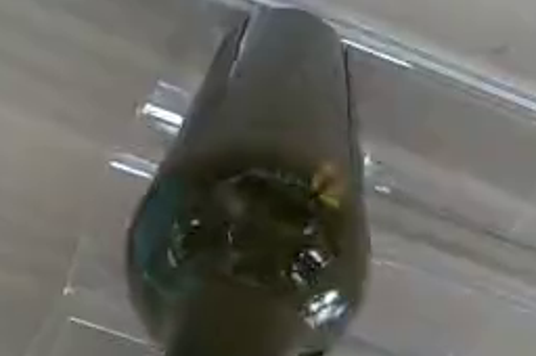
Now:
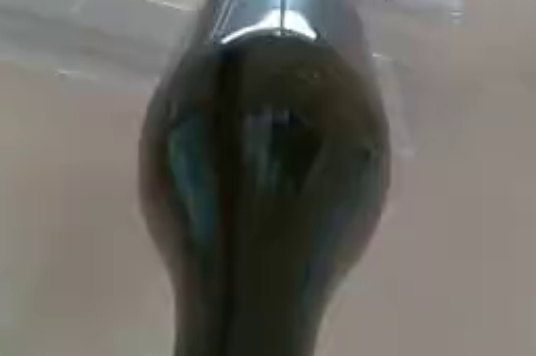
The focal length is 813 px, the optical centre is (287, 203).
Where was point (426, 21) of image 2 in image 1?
out of view
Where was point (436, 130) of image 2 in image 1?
out of view
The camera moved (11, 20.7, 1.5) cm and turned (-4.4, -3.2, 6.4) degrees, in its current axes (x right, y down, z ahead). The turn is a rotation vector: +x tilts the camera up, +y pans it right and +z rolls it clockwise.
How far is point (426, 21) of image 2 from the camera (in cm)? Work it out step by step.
Match in image 1: out of view, so can't triangulate
Depth: about 52.6 cm
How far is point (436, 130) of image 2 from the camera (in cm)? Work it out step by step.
Match in image 1: out of view, so can't triangulate
Depth: about 56.0 cm
